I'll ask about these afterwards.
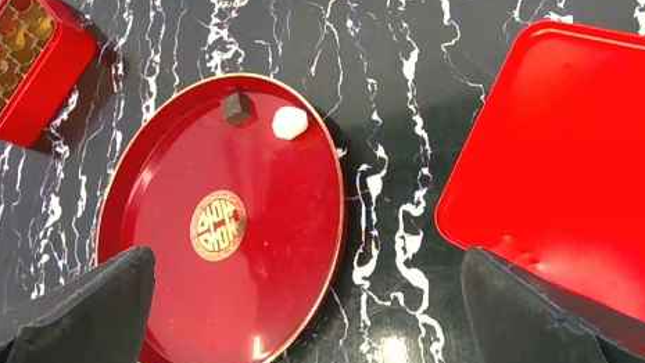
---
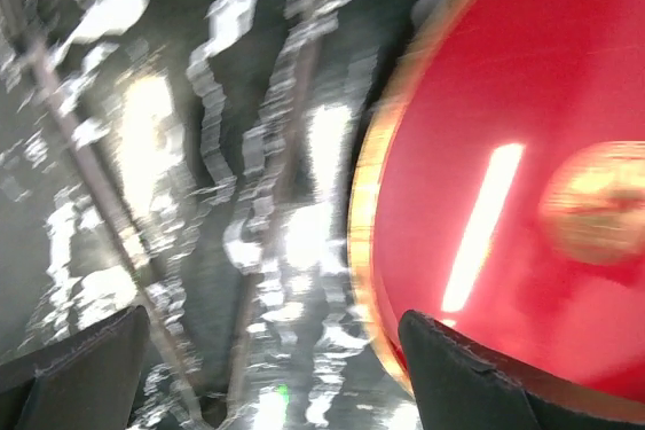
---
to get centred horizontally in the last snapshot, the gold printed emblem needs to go left.
